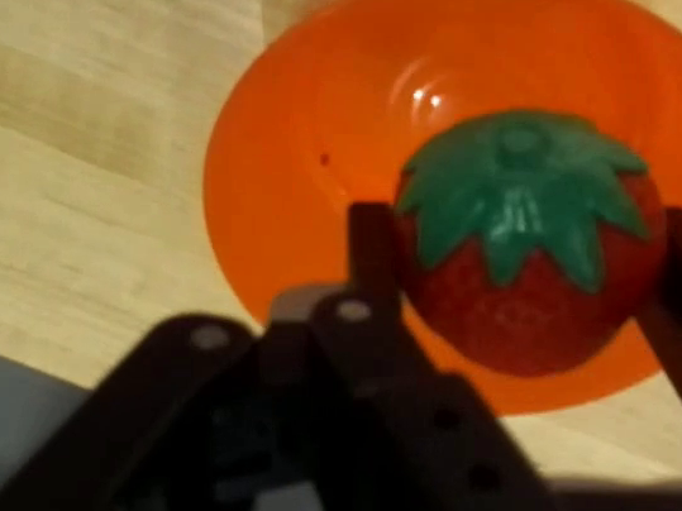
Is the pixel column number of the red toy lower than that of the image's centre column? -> No.
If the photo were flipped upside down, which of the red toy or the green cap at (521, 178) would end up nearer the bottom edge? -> The green cap.
